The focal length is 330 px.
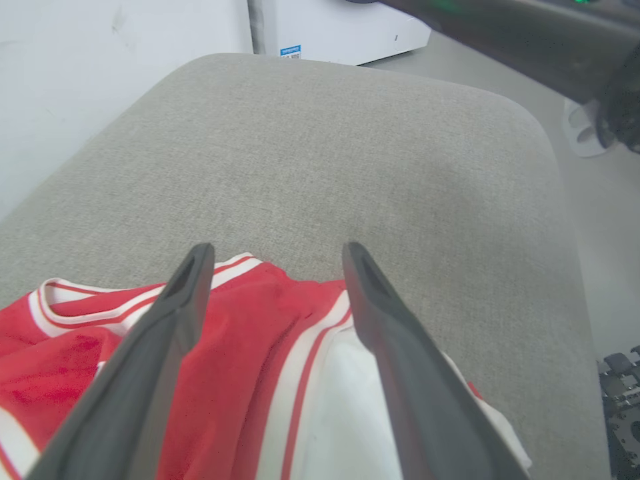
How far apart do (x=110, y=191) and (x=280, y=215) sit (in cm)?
16.5

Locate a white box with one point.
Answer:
[331, 27]

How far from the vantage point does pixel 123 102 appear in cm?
56.6

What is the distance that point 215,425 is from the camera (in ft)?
0.387

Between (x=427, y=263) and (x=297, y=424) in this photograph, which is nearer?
(x=297, y=424)

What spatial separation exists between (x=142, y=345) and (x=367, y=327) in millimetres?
54

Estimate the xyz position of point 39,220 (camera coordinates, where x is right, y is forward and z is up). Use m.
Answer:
(-0.256, 0.268, 0.018)

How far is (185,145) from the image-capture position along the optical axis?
0.325m

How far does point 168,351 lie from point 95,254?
224 millimetres

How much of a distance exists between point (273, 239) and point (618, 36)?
0.686 feet

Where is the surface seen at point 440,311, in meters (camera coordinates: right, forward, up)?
(0.081, 0.232, -0.049)

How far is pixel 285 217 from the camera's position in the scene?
26.7 cm

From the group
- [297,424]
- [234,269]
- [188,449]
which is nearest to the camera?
[188,449]

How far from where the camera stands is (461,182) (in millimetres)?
309

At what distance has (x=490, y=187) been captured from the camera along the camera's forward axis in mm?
307

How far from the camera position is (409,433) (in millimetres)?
65

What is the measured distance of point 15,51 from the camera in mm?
372

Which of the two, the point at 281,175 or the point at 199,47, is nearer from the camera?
the point at 281,175
